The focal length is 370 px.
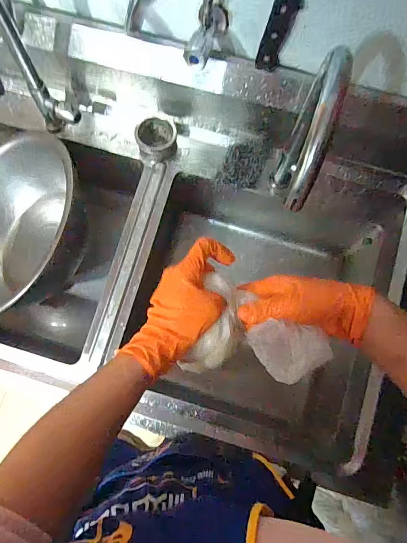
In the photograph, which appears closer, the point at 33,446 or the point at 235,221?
the point at 33,446

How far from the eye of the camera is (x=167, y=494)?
41.2 centimetres

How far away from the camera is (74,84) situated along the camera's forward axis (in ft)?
2.37

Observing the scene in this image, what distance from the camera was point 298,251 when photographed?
0.89 meters

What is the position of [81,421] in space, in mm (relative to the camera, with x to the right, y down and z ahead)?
(-114, 140, 330)

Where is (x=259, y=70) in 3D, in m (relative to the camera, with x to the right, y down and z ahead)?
(0.087, -0.311, 0.610)

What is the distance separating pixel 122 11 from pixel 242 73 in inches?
8.37

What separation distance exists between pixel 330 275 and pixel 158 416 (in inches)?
19.66

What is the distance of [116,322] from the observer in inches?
25.77

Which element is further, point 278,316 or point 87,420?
point 278,316

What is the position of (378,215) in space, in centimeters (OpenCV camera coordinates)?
(33.3, -10.3, 73.1)

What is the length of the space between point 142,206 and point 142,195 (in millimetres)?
21

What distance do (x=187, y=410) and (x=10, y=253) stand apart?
1.817 feet

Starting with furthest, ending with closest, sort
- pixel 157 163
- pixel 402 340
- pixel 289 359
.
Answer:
pixel 157 163, pixel 289 359, pixel 402 340

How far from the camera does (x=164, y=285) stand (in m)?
0.43

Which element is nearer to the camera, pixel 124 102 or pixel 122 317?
pixel 122 317

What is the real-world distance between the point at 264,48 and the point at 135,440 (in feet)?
2.11

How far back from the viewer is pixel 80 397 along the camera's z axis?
33.9cm

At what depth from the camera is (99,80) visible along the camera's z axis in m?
0.74

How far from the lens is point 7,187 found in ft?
2.77

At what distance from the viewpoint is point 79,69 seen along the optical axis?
71.5 centimetres

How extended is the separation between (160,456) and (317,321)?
0.33m

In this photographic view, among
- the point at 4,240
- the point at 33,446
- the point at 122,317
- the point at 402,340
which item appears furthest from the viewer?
the point at 4,240
